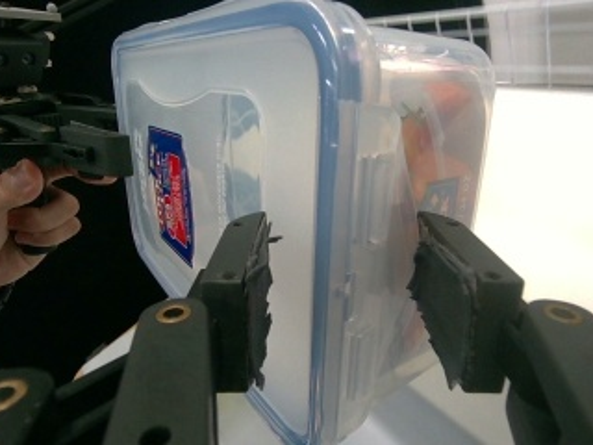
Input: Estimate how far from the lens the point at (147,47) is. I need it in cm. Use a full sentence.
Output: The point at (147,47) lies at roughly 19.6 centimeters from the camera.
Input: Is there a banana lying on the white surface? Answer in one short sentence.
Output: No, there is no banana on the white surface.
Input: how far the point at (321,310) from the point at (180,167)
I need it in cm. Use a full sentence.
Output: The point at (321,310) and the point at (180,167) sit about 12.9 centimeters from each other.
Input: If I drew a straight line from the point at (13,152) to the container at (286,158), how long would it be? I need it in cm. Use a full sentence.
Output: A straight line from the point at (13,152) to the container at (286,158) would be 19.2 centimeters long.
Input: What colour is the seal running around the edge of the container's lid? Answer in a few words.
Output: Blue
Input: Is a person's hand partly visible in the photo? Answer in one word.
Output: Yes
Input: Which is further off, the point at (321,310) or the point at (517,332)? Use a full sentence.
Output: Comparing the point at (517,332) and the point at (321,310), the more distant object is the point at (321,310).
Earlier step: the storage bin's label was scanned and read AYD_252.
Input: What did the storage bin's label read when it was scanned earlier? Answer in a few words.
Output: AYD_252
